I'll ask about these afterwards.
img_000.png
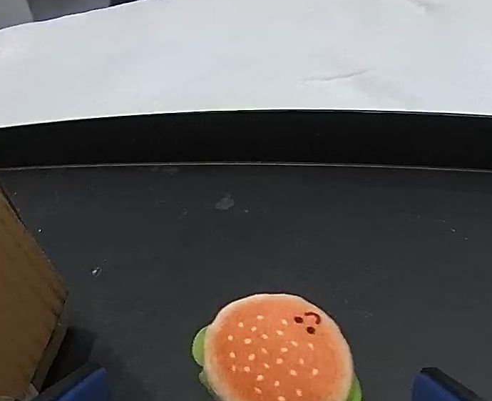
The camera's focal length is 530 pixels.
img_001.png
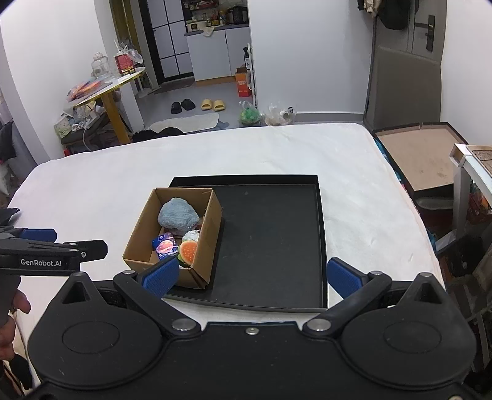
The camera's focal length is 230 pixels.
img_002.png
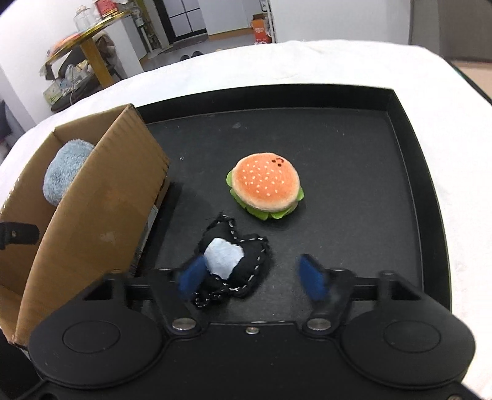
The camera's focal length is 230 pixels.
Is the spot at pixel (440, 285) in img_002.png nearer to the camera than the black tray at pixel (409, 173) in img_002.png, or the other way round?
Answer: the spot at pixel (440, 285) in img_002.png
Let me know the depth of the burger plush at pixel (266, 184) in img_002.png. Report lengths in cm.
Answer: 16.8 centimetres
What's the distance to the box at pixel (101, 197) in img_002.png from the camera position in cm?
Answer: 13.2 centimetres
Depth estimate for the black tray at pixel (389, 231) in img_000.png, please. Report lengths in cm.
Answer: 24.0 centimetres
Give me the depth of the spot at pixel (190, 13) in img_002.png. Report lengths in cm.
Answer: 213.9 centimetres
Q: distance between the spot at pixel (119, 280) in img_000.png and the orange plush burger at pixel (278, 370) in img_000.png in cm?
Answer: 11.0 centimetres
